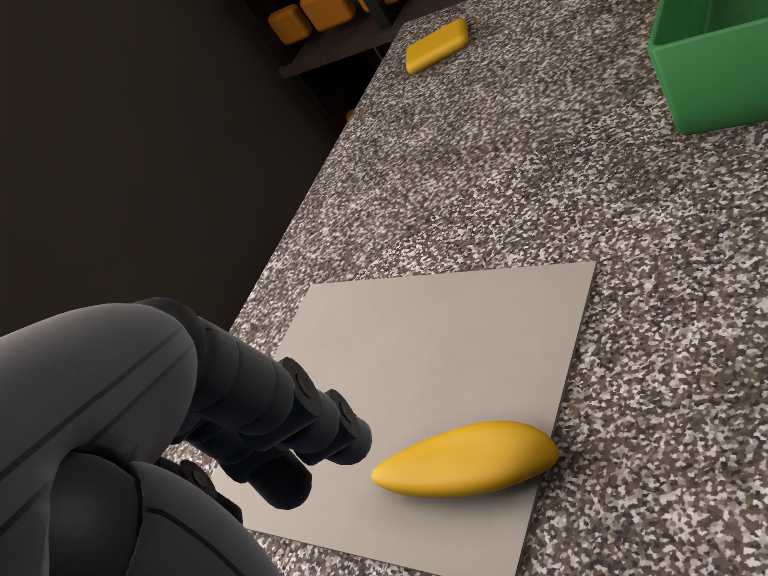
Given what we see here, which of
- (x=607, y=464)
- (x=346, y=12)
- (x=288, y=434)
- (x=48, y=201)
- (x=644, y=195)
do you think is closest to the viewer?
(x=288, y=434)

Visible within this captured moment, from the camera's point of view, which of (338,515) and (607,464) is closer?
(607,464)

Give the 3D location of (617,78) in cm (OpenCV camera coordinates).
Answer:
(33.0, -29.6, 99.5)

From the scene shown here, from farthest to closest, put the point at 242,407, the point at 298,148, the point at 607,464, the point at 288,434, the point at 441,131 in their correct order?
the point at 298,148, the point at 441,131, the point at 607,464, the point at 288,434, the point at 242,407

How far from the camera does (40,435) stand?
0.079m

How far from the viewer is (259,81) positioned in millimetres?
2217

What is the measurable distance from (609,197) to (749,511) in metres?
0.416

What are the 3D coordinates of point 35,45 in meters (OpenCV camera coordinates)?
(-0.827, -0.576, 1.671)

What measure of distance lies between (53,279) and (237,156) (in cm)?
68.5

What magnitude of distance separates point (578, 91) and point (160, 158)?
1266mm

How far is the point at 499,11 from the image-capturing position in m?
1.327

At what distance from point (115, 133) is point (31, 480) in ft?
6.277

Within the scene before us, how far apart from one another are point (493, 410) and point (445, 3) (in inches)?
55.63

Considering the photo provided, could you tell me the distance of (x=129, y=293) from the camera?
182.6cm

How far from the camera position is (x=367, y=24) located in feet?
6.736

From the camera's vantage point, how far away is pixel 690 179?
800 millimetres

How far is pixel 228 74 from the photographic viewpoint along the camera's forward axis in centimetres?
212.2

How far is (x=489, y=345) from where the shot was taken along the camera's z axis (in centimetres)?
79.7

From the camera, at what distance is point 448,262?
93.9 cm

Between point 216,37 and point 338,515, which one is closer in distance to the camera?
point 338,515

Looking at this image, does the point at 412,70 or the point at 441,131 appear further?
the point at 412,70

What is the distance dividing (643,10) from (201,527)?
1.159 meters

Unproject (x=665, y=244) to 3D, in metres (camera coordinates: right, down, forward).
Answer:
(0.304, -0.047, 0.760)
